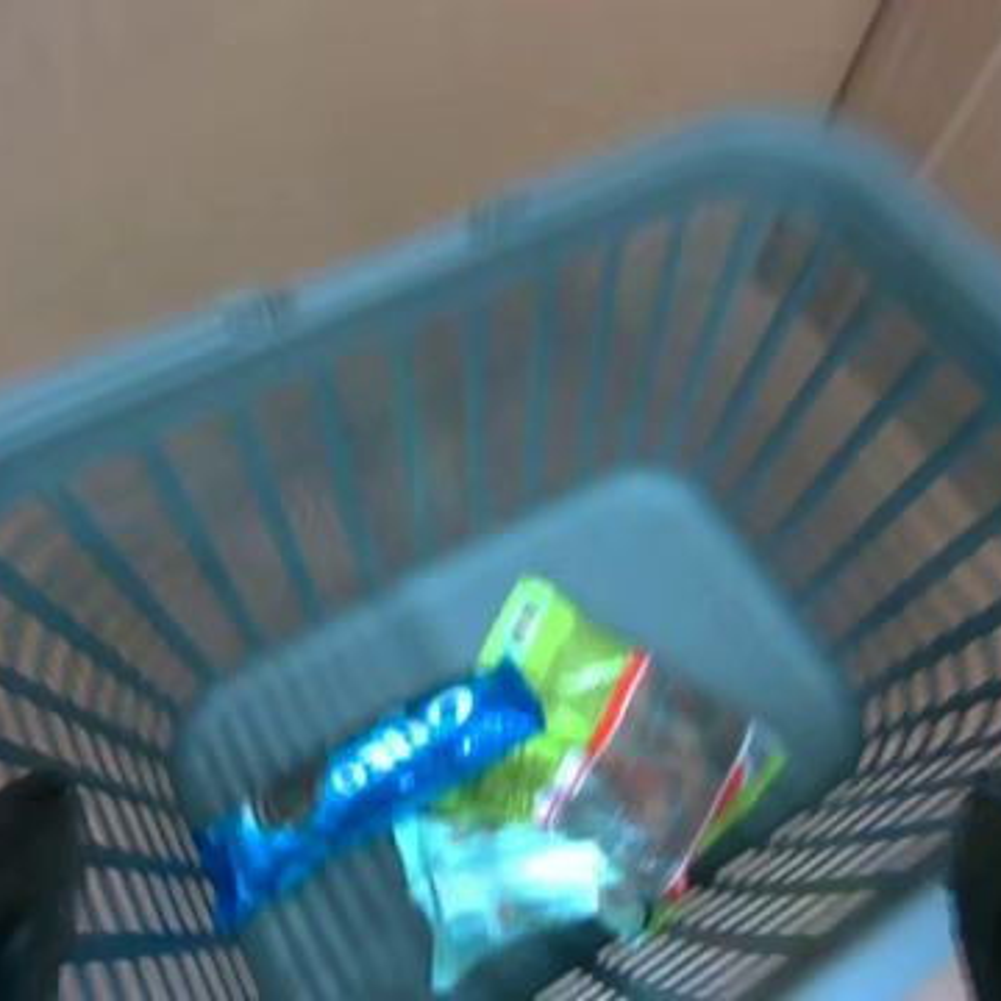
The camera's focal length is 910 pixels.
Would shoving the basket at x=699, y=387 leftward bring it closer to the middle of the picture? yes
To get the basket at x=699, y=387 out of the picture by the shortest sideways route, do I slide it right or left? right
